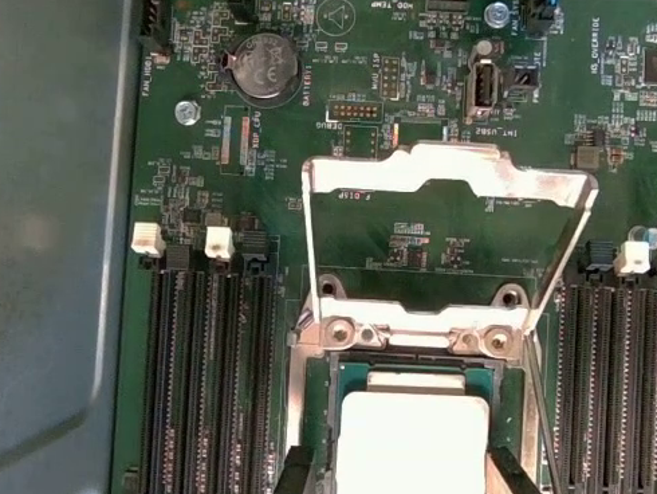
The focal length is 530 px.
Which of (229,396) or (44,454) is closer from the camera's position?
(44,454)

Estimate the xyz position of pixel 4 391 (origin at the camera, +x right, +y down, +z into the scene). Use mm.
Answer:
(-71, 32, 121)

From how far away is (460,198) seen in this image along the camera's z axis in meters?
0.16

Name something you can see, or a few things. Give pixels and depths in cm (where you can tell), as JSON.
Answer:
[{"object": "round coin battery", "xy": [262, 63], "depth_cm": 16.1}, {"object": "cpu cover", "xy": [447, 176]}]

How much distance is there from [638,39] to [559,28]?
0.03 m

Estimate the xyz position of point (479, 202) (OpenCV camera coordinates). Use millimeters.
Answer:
(46, -14, 159)

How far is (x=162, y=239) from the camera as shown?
0.549 ft

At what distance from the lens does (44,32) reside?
0.13 meters

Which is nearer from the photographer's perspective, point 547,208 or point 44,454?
point 44,454

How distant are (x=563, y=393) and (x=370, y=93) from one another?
0.11m

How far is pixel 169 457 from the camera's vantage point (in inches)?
6.40

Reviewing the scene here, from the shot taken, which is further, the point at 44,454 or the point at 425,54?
the point at 425,54

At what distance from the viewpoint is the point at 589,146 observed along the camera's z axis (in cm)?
15.7

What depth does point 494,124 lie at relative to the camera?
0.523ft

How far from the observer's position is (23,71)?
0.12 metres

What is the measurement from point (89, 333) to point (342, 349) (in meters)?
0.07

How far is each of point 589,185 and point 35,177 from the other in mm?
123

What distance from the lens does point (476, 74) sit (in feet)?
0.49
